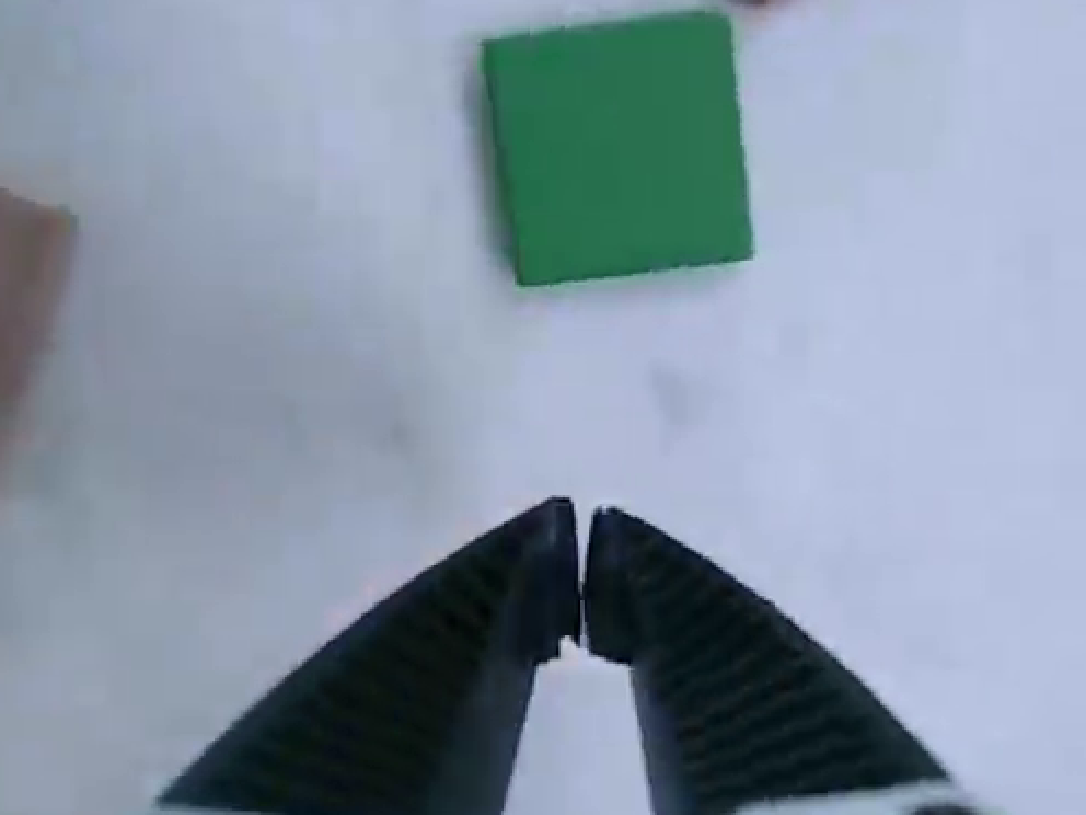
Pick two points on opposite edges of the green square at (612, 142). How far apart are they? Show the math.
Actual size: about 3.6 cm
Endpoints: (600, 22), (627, 277)
Apparent size = sqrt((627 - 600)^2 + (277 - 22)^2) = 256 px
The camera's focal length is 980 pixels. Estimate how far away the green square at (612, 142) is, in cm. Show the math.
Depth = focal length * actual size / apparent size = 980 * 3.6 / 256 = 13.8 cm
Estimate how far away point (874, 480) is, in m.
0.165
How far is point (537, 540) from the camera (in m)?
0.121
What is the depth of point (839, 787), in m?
0.082
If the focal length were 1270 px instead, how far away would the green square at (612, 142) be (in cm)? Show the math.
Depth = focal length * actual size / apparent size = 1270 * 3.6 / 256 = 17.9 cm
